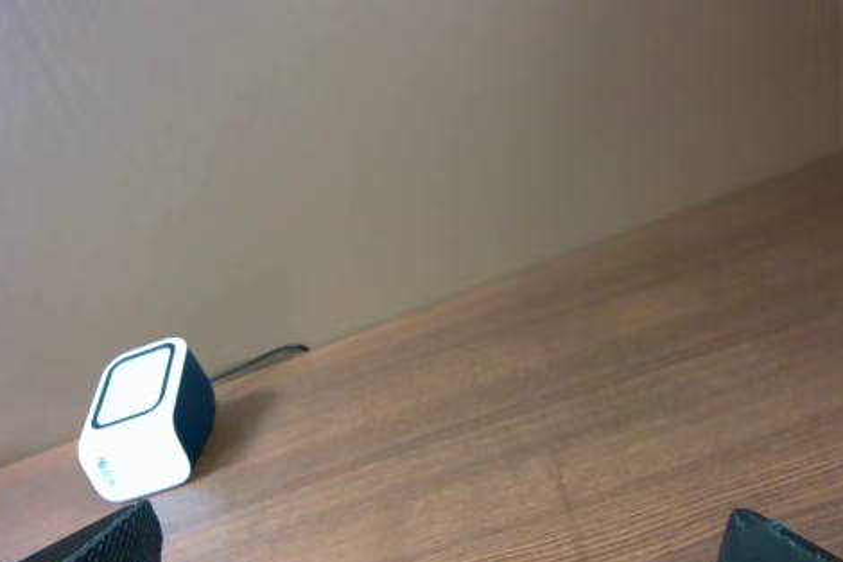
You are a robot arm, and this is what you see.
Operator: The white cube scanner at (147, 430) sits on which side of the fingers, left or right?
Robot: left
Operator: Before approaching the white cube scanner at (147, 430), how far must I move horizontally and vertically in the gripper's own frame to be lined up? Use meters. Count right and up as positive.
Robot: -0.238, -0.203
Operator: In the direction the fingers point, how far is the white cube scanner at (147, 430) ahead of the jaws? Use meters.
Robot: 0.315
